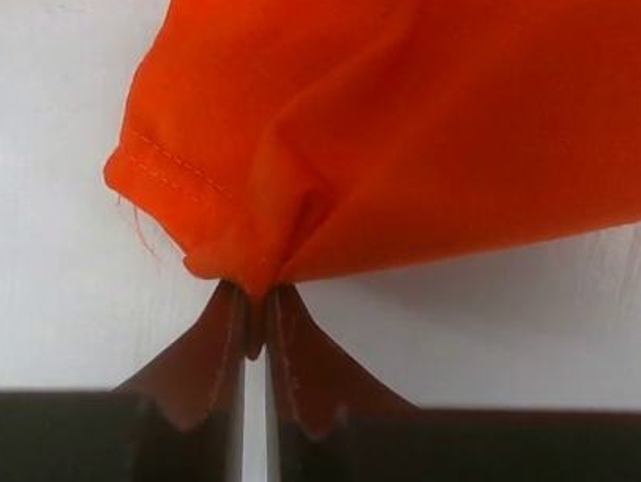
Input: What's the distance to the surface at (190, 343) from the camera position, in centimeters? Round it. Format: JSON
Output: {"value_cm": 10}
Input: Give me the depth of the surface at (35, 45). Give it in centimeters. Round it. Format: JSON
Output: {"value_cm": 18}
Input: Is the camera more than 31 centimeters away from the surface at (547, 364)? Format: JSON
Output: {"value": false}
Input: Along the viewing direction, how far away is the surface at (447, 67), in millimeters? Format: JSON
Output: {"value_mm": 135}
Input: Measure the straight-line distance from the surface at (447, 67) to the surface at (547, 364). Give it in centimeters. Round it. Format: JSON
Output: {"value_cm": 7}
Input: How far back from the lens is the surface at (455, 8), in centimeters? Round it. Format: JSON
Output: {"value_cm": 14}
